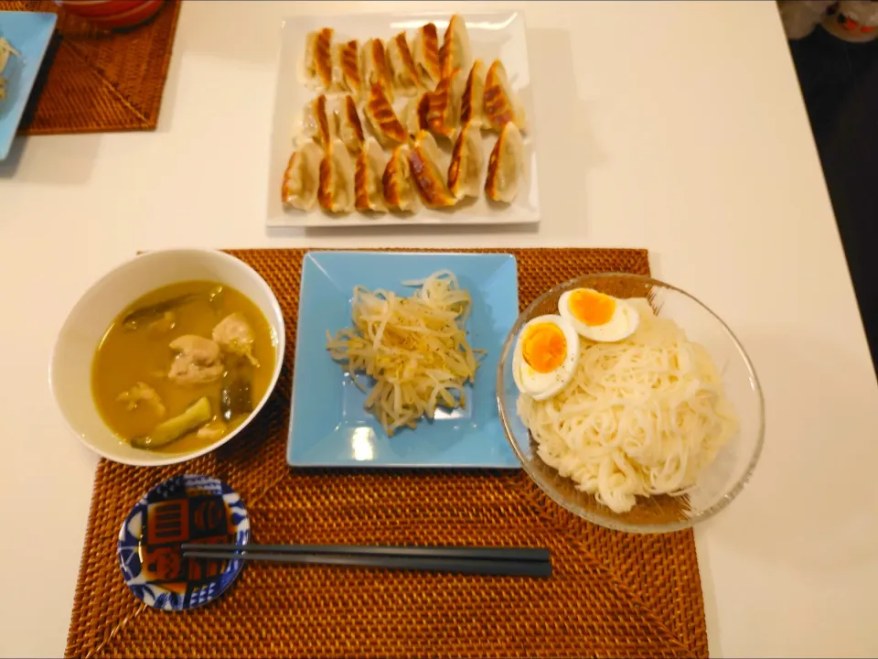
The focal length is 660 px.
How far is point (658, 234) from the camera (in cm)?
52.7
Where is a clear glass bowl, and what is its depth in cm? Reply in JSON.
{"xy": [733, 383], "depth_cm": 42.4}
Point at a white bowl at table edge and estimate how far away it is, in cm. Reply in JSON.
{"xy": [111, 306], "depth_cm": 41.6}
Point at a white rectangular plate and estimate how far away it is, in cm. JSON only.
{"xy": [386, 26], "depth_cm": 60.1}
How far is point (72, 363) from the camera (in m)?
0.397
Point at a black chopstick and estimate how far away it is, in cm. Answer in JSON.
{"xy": [397, 561], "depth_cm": 40.8}
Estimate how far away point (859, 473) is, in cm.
45.0
